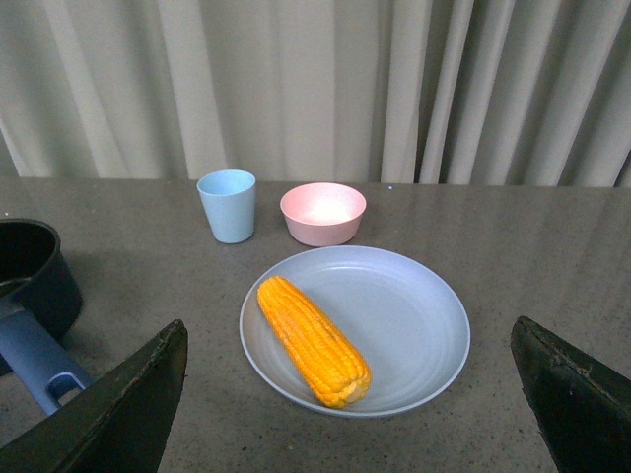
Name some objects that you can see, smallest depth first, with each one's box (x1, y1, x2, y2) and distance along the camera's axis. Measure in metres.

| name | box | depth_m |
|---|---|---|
| yellow corn cob | [257, 276, 372, 409] | 0.312 |
| black pot | [0, 219, 92, 414] | 0.369 |
| white plate | [240, 245, 470, 418] | 0.405 |
| light blue cup | [197, 169, 255, 243] | 0.489 |
| pink bowl | [280, 182, 367, 246] | 0.595 |
| white curtain | [0, 0, 631, 186] | 0.620 |

